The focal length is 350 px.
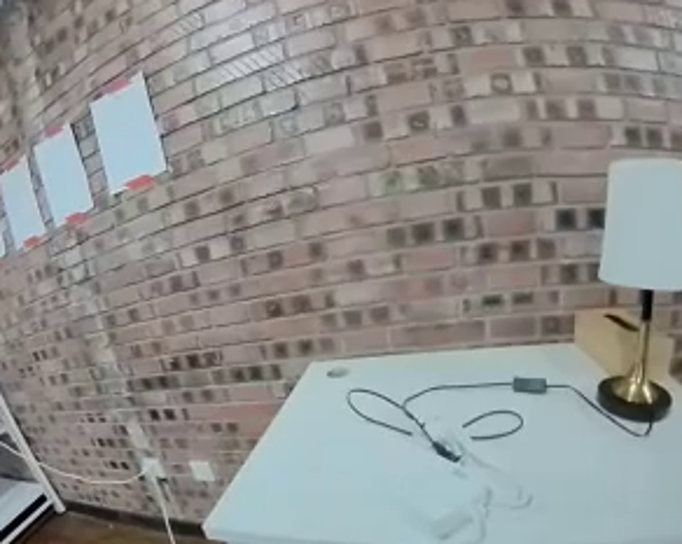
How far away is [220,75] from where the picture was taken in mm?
871

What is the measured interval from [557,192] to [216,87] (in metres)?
0.833

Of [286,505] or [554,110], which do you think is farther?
[554,110]

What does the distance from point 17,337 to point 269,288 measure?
1.220 meters

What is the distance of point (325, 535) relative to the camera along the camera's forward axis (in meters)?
0.324

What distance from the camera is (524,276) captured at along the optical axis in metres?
0.819

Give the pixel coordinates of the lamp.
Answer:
(648, 229)

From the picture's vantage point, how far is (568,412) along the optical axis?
20.27 inches

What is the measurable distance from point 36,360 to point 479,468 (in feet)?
5.405

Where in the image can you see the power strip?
[444,510]

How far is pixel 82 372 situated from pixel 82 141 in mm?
827

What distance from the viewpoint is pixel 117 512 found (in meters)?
1.191

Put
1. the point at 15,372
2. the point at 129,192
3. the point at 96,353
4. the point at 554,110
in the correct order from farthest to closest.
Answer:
the point at 15,372 → the point at 96,353 → the point at 129,192 → the point at 554,110

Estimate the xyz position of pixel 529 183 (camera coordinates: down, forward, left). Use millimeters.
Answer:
(-213, 795, -417)

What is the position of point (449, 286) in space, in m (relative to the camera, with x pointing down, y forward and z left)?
(0.026, 0.852, -0.257)

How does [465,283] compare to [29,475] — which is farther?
[29,475]

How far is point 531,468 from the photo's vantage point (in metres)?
0.397

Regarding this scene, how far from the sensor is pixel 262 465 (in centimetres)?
47.7

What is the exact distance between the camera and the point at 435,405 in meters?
0.602
